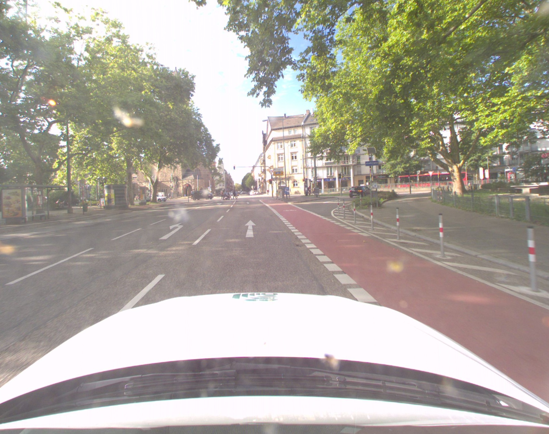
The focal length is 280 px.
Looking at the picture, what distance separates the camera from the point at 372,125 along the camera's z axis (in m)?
11.4

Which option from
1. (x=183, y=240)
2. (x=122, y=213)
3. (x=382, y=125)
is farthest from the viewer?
(x=122, y=213)

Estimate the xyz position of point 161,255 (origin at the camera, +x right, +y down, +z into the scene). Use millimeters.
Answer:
(-2752, 903, 6662)

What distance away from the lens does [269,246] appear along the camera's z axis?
770 cm

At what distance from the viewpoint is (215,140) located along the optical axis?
4589cm

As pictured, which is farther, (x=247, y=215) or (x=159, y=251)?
(x=247, y=215)

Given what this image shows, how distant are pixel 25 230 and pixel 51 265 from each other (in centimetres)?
1136

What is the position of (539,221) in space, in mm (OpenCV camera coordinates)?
(8450, 87, 9795)

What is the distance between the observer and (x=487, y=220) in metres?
10.8

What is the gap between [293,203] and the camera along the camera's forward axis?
2750 centimetres

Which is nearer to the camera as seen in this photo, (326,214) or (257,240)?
(257,240)

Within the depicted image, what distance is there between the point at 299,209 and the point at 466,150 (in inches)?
946

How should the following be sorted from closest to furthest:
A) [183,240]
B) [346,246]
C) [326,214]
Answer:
[346,246], [183,240], [326,214]

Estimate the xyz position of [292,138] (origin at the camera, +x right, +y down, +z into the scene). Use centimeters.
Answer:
(481, -2156, 7579)

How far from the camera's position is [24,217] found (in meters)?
16.3

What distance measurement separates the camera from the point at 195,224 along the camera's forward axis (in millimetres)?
12663

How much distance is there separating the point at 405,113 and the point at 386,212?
6.85 metres

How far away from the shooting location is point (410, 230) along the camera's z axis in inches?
382

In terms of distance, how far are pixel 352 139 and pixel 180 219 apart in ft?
65.3

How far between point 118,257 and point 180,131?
2889 cm

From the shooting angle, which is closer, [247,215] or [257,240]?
[257,240]

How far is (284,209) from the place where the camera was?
66.4 feet

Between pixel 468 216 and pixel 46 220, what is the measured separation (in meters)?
24.8
